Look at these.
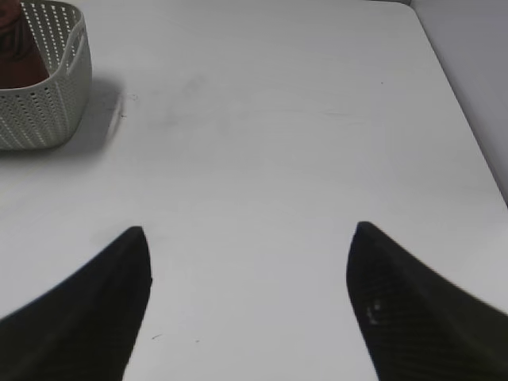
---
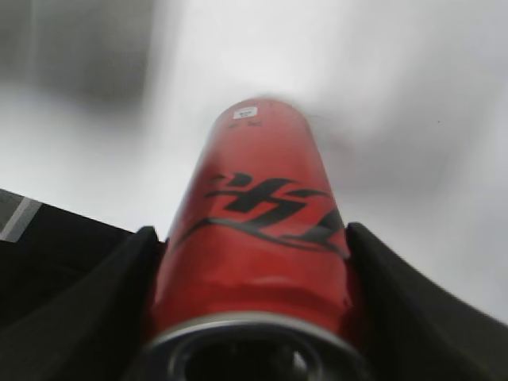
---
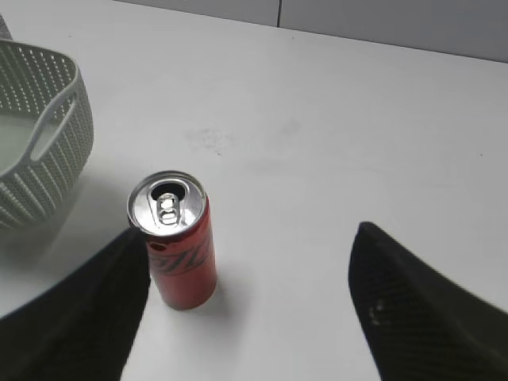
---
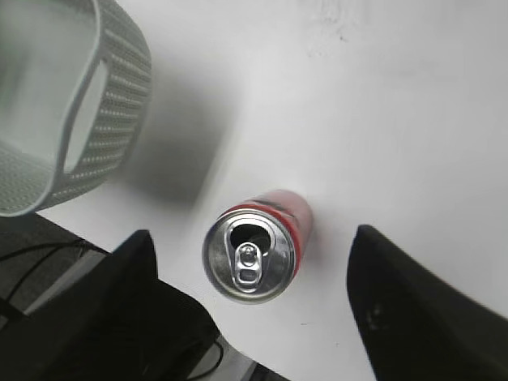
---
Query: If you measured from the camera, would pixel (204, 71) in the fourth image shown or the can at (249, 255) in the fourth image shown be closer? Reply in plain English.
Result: Looks like the can at (249, 255) in the fourth image shown.
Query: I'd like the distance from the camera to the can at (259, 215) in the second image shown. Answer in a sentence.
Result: The depth is 97 mm.
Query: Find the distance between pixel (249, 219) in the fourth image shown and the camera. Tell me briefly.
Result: About 235 mm.
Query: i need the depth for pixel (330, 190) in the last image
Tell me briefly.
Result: Around 359 mm.
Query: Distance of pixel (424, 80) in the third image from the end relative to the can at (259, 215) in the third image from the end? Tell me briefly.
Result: ~166 mm
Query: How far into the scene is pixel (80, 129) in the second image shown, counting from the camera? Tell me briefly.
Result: About 228 mm from the camera.
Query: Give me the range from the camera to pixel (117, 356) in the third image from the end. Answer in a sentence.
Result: I'd say 83 mm.
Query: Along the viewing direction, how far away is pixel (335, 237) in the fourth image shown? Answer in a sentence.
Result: The depth is 361 mm.
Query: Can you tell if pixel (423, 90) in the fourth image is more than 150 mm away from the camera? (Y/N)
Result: Y
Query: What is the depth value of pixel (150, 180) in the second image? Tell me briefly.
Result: Estimated at 241 mm.
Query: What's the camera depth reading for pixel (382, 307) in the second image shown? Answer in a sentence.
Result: Its depth is about 90 mm.
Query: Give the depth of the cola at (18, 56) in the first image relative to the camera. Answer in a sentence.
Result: I'd say 342 mm.
